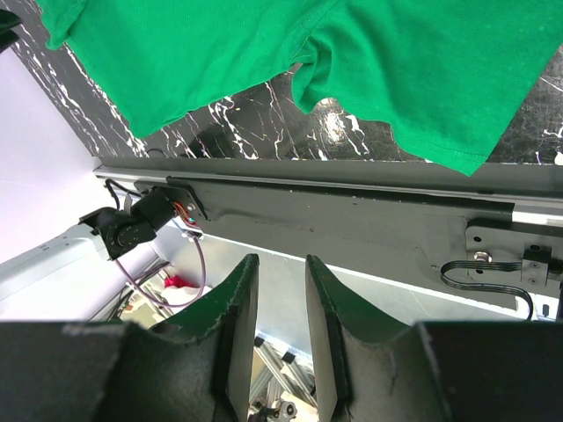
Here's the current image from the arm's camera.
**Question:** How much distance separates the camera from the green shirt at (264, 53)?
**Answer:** 0.294 m

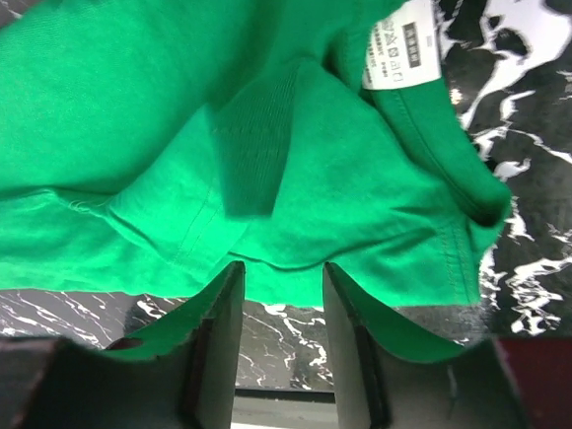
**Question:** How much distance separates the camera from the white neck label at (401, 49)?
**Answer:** 0.132 m

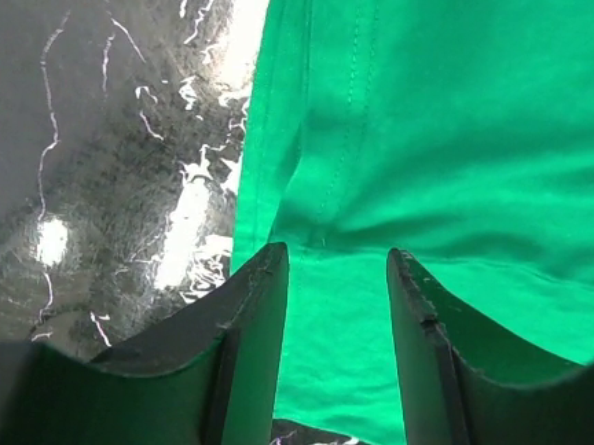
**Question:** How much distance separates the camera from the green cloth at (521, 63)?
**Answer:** 0.158 m

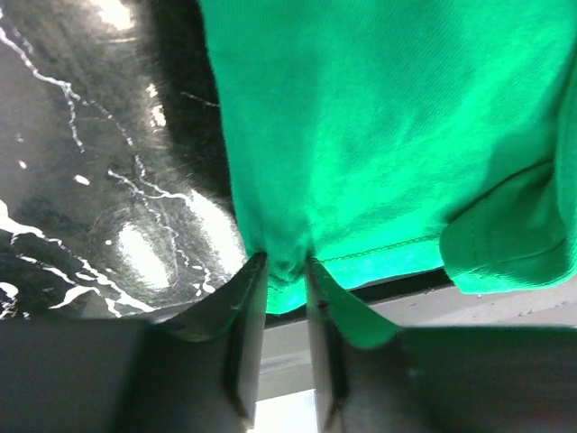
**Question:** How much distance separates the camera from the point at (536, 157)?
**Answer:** 0.113 m

